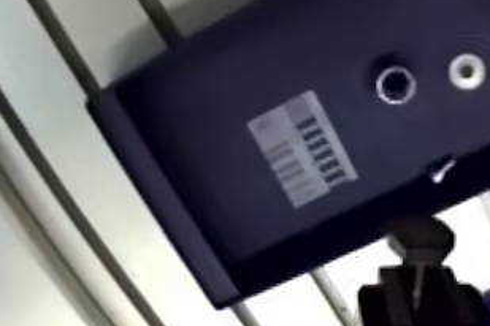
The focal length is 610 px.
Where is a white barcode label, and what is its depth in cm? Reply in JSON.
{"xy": [302, 149], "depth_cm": 29.5}
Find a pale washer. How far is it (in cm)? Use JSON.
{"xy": [467, 72], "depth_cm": 27.8}
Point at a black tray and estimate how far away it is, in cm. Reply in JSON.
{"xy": [195, 117], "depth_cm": 28.9}
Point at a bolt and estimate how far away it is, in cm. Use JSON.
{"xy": [419, 233], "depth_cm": 17.0}
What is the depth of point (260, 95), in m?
0.284
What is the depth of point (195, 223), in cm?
28.8
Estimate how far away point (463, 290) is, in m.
0.161
